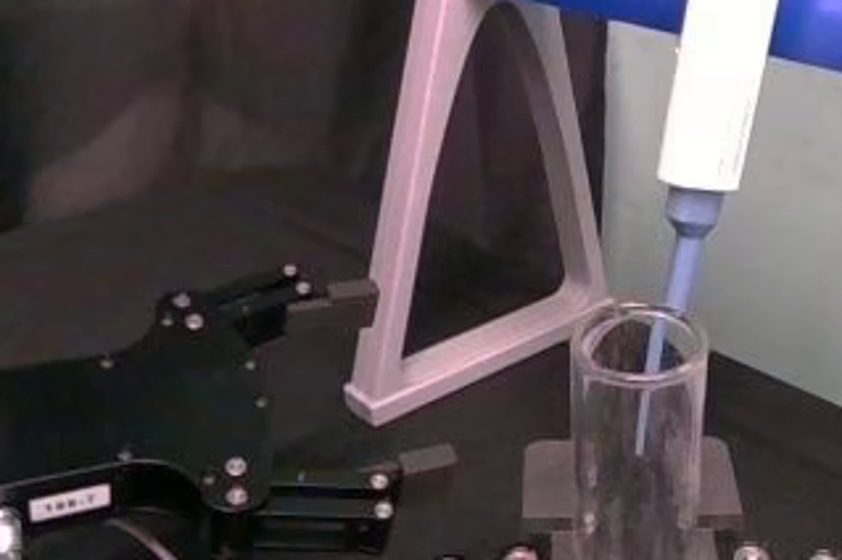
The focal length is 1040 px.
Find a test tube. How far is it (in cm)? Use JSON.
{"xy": [634, 402], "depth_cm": 13.6}
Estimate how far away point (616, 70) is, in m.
0.919
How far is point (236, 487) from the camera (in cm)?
29.6
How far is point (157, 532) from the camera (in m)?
0.409
